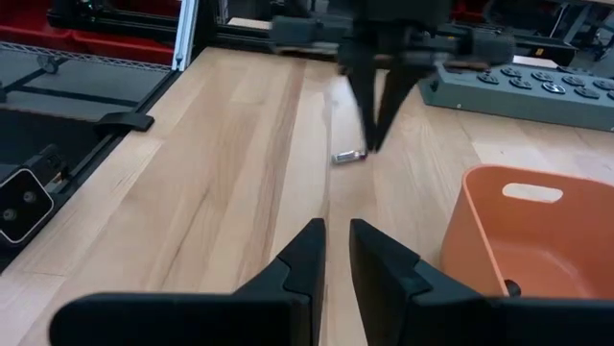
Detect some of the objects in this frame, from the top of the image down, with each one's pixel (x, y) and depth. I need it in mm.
- metal wire shelf: [8, 46], 1370 mm
- red plastic bin: [135, 49], 1399 mm
- small black object: [539, 75], 501 mm
- small black object: [574, 81], 497 mm
- small black object: [518, 83], 470 mm
- small black object: [552, 87], 470 mm
- small black object: [583, 91], 468 mm
- gray power strip: [554, 96], 451 mm
- small black object: [113, 122], 345 mm
- orange plastic bin: [564, 247], 256 mm
- small black object: [511, 287], 229 mm

